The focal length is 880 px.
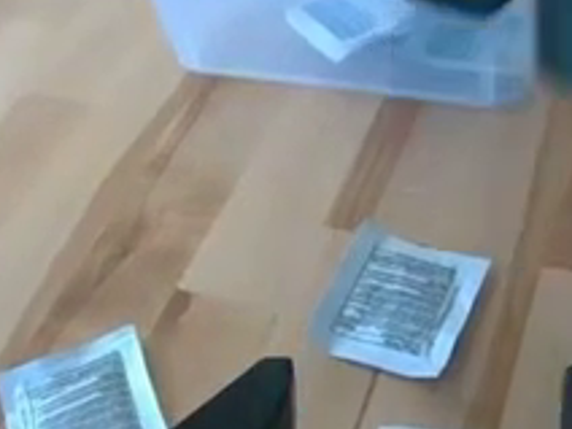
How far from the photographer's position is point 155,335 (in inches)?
12.71

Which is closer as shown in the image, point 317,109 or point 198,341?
point 198,341

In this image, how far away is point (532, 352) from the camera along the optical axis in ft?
0.955

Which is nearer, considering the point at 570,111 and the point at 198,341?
the point at 198,341

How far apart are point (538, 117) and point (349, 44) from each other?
88 millimetres

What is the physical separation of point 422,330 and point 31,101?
236 mm

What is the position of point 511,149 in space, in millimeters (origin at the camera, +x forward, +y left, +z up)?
(362, -95, 27)

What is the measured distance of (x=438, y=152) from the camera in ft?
1.206

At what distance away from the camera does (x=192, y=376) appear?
307 millimetres

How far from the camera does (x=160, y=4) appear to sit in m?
0.406

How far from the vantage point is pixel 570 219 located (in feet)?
1.080

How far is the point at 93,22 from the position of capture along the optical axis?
47.7 cm

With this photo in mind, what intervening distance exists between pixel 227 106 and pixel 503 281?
0.527ft

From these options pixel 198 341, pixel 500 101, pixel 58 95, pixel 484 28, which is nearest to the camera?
pixel 198 341

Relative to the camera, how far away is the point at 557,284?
30.9cm

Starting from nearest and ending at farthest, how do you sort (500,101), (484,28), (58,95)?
(484,28) < (500,101) < (58,95)

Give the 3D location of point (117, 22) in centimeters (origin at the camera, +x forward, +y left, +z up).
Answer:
(47.3, 8.7, 10.1)

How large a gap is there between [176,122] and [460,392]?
191 millimetres

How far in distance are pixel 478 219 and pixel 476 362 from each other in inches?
2.62

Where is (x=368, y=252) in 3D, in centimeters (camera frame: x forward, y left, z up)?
(33.1, -3.2, -1.5)

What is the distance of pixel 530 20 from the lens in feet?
1.147

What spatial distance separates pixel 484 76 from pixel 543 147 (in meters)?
0.040

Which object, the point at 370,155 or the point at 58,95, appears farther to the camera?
the point at 58,95
